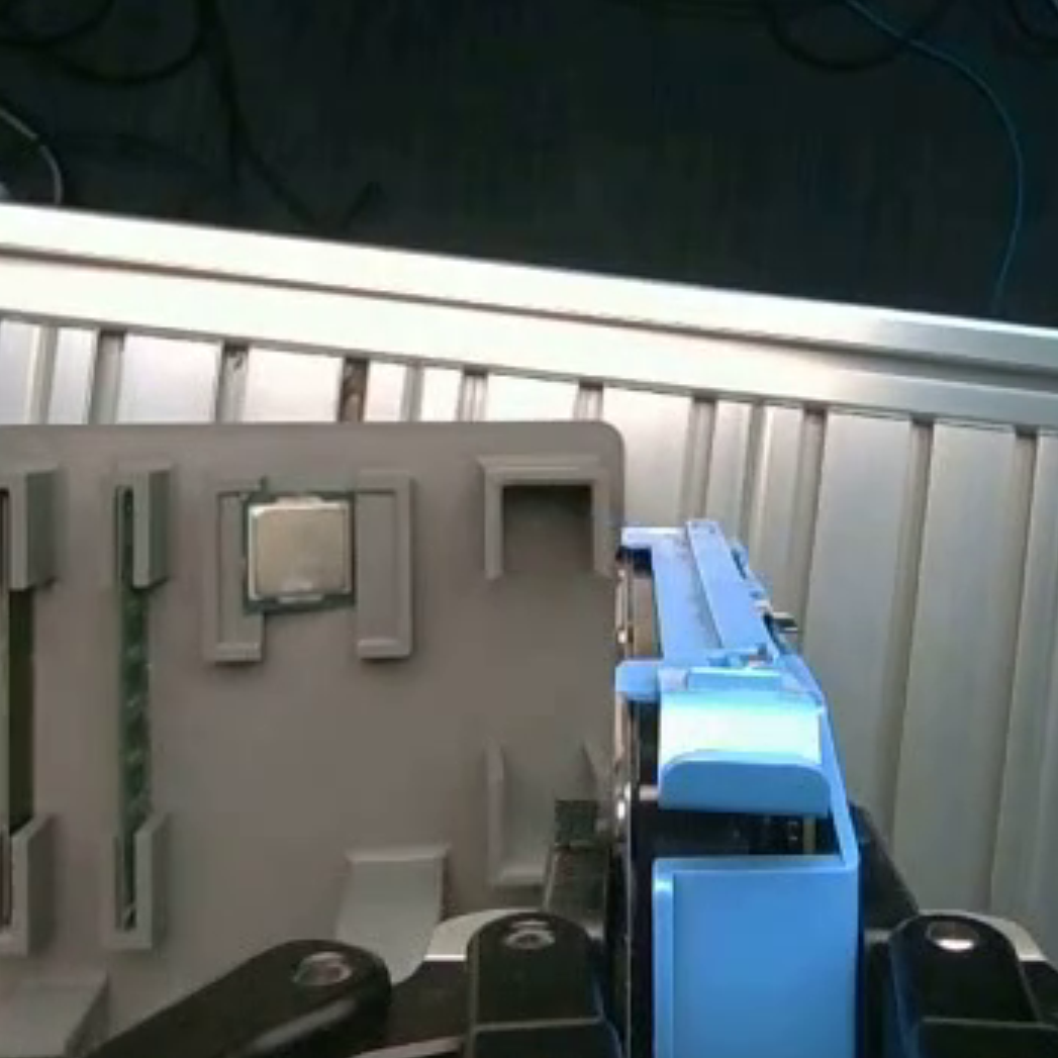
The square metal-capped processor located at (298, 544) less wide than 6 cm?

yes

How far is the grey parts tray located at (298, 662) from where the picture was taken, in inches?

15.3 in

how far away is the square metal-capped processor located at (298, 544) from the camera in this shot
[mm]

384 mm

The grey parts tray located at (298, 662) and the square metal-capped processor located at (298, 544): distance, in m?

0.040 m

